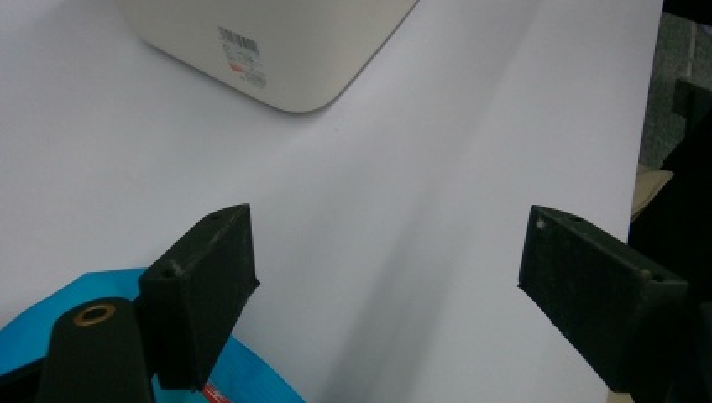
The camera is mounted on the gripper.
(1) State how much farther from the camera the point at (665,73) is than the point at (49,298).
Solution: 1.176 meters.
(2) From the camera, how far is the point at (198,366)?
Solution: 0.071 meters.
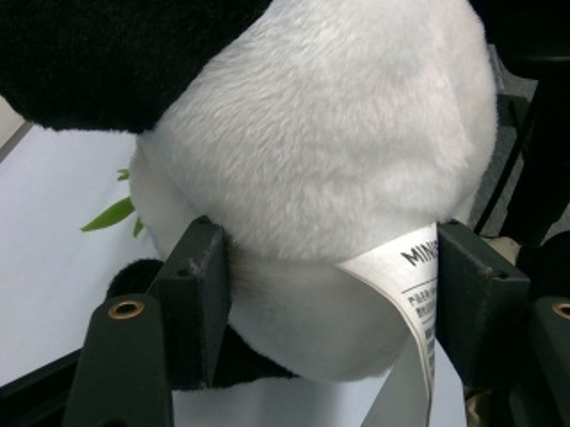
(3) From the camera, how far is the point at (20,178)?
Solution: 0.257 meters.
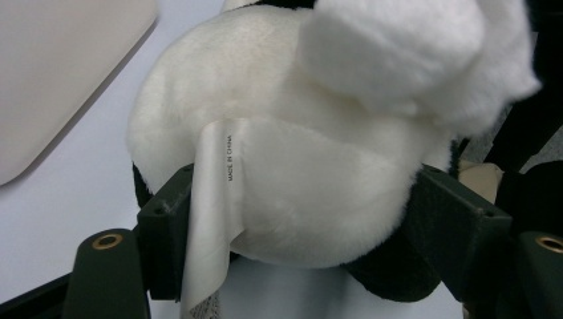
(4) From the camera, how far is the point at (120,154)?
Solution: 0.228 meters.
